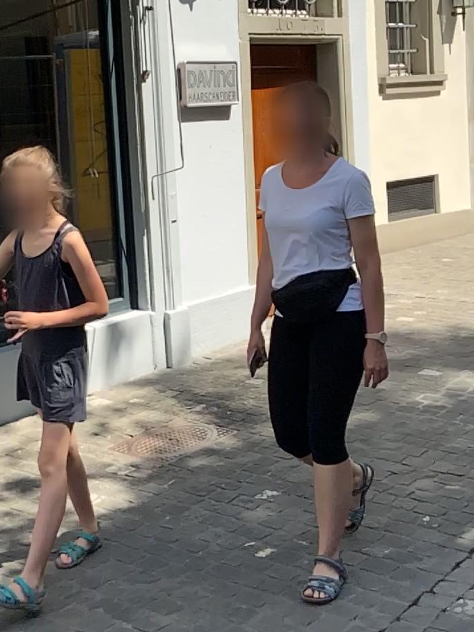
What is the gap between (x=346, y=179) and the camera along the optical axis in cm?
364

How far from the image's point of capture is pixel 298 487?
4581 millimetres

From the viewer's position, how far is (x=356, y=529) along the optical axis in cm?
414

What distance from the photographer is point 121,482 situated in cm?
464

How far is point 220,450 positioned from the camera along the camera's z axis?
5.00 meters

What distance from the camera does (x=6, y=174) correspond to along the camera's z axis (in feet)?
11.5

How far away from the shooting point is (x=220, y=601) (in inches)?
143

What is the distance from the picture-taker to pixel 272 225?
361 cm
